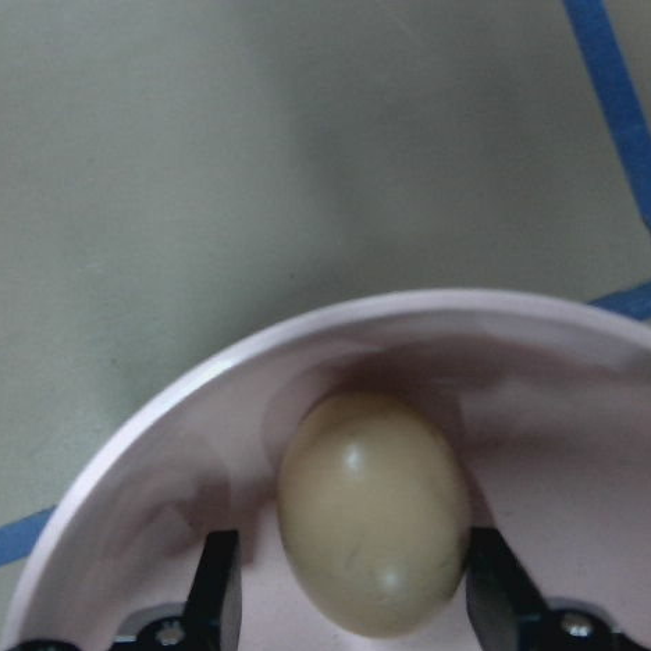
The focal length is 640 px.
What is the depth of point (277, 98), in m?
0.169
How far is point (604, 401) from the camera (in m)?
0.160
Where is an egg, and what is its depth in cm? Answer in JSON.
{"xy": [374, 513], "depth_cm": 14.0}
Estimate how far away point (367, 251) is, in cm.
17.1
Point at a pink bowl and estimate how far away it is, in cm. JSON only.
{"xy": [604, 419], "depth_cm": 16.0}
